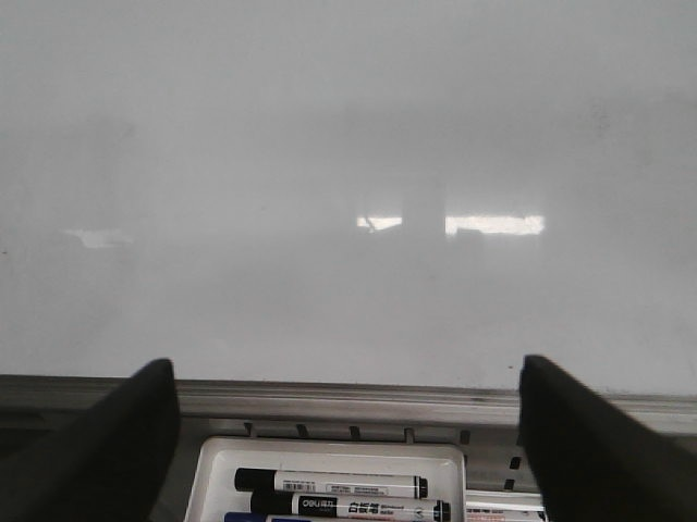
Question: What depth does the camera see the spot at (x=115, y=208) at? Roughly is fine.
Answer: about 280 mm

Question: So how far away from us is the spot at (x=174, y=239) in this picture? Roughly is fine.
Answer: about 278 mm

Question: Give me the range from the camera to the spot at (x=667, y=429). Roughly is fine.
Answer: about 252 mm

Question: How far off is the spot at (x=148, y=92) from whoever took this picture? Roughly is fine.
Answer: about 269 mm

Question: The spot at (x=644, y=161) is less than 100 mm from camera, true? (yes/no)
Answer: no

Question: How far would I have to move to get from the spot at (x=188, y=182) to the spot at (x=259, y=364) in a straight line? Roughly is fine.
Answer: about 101 mm

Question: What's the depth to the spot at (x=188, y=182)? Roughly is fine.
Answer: about 273 mm

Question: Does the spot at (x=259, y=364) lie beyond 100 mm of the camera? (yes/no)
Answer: yes

